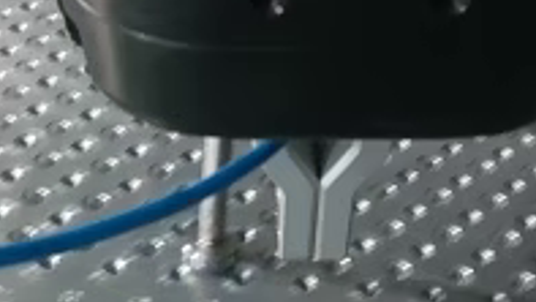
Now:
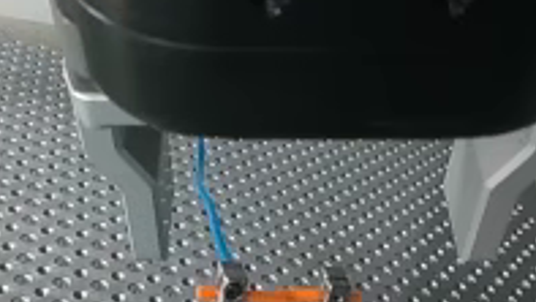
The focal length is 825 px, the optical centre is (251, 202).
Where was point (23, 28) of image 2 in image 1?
out of view
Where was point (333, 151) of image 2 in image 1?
out of view
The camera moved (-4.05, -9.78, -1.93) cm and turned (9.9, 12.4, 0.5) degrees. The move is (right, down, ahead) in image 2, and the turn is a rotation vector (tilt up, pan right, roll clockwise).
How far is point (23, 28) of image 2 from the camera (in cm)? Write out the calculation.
In image 1: out of view, so can't triangulate
Estimated depth ~ 76.7 cm
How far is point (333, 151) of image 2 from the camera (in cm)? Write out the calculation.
In image 1: out of view, so can't triangulate
Estimated depth ~ 67.3 cm
